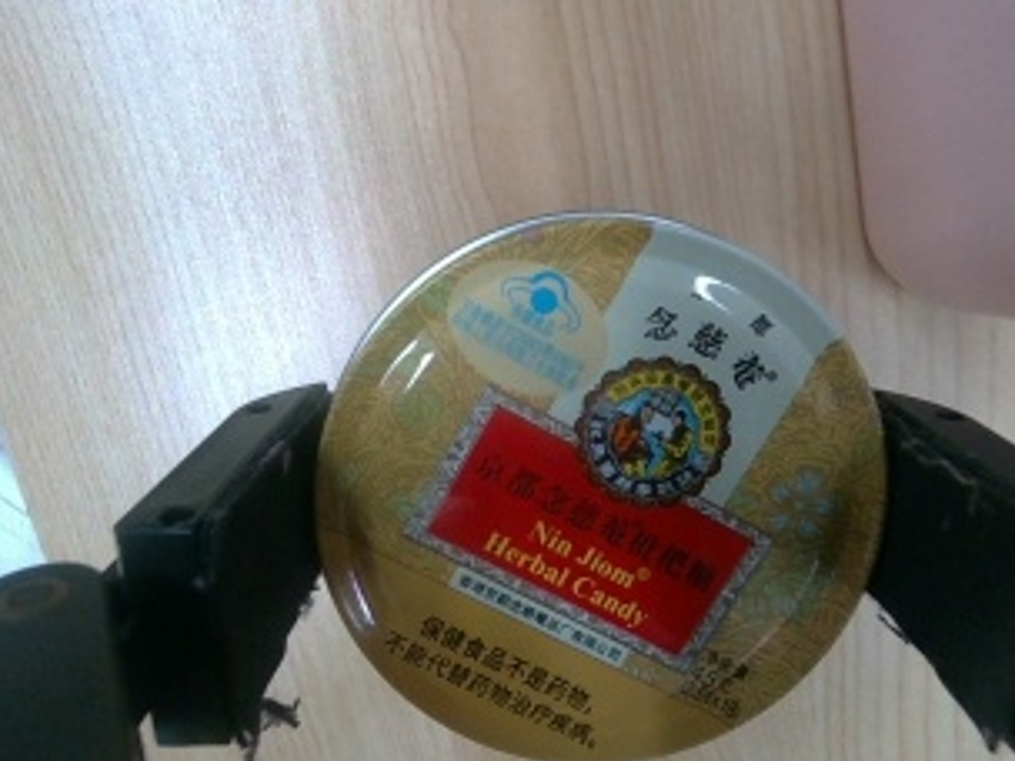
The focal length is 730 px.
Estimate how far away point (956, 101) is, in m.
0.117
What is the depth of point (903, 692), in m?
0.184
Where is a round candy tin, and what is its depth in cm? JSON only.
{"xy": [602, 492], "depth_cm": 8.2}
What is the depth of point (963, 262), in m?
0.126
